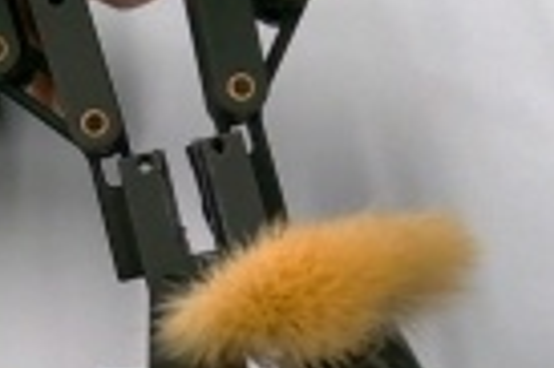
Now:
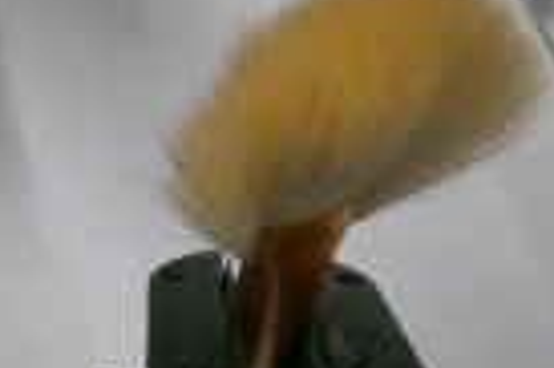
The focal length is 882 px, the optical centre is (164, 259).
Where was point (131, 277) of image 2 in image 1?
out of view
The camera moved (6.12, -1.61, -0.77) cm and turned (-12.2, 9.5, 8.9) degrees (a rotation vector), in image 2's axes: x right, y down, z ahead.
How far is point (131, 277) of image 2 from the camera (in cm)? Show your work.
Match in image 1: out of view, so can't triangulate
Estimated depth ≈ 25.7 cm
